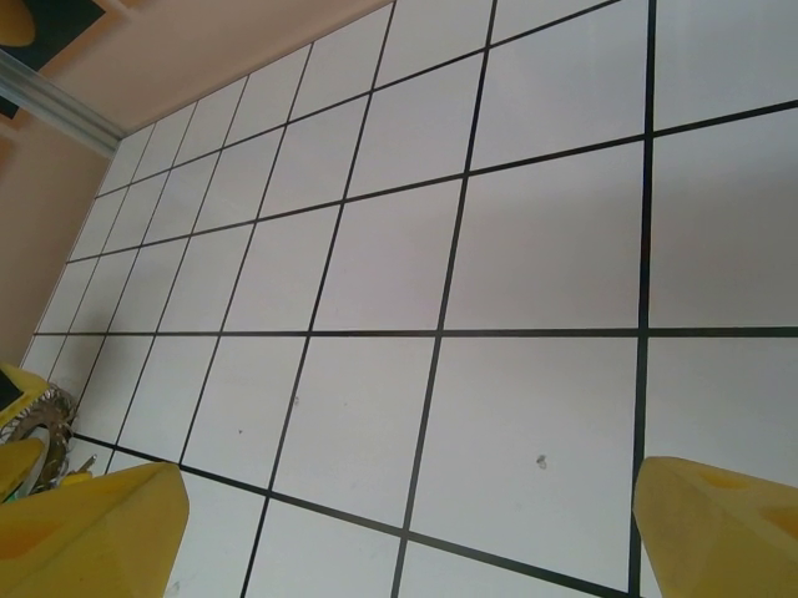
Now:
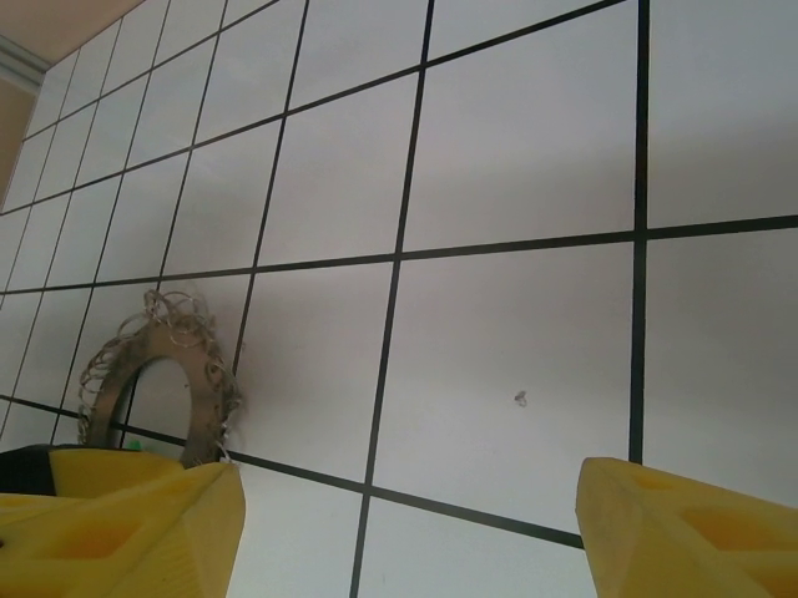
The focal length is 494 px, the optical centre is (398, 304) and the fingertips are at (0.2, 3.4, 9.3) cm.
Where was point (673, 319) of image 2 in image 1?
[670, 403]
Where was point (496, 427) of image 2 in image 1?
[520, 486]
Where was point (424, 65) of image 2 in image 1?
[467, 174]
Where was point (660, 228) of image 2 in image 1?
[660, 328]
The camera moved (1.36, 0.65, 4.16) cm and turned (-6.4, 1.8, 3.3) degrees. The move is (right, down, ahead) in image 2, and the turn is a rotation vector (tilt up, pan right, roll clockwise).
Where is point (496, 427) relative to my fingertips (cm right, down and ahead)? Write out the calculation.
In image 1: (520, 486)
Lens distortion: small
Corrected for the turn = (520, 486) rotated by (6.4, -1.8, -3.3) degrees = (508, 418)
Parallax in x = 508 - 496 = 12 px
Pixels from centre = 508 - 398 = 110 px
Depth = (focal length × move right - pixels from centre × move ahead) / parallax = (494 × 1.36 - 110 × 4.16) / 12 = (671.84 - 457.6) / 12 = 214.24 / 12 = 17.9 cm
Right of the camera = (x - centre x) × depth / focal length = (496 - 398) × 17.9 / 494 = 3.6 cm
Down from the camera = (y - centre y) × depth / focal length = (427 - 304) × 17.9 / 494 = 4.5 cm
From the fingertips = (right, down, depth) - fingertips = (3.6, 4.5, 17.9) - (0.2, 3.4, 9.3) = (3.4, 1.1, 8.6) cm
Would the fingertips close on that exact spot? no
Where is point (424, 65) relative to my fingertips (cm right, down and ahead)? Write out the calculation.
In image 1: (467, 174)
Lens distortion: small
Corrected for the turn = (467, 174) rotated by (6.4, -1.8, -3.3) degrees = (444, 110)
Parallax in y = 110 - 65 = 45 px
Pixels from centre = 110 - 304 = -194 px
Depth = (focal length × move down - pixels from centre × move ahead) / parallax = (494 × 0.65 - (-194) × 4.16) / 45 = (321.1 - (-807.04)) / 45 = 1128.14 / 45 = 25.1 cm
Right of the camera = (x - centre x) × depth / focal length = (424 - 398) × 25.1 / 494 = 1.3 cm
Down from the camera = (y - centre y) × depth / focal length = (65 - 304) × 25.1 / 494 = -12.1 cm
From the fingertips = (right, down, depth) - fingertips = (1.3, -12.1, 25.1) - (0.2, 3.4, 9.3) = (1.1, -15.5, 15.8) cm
Would the fingertips close on that exact spot? no
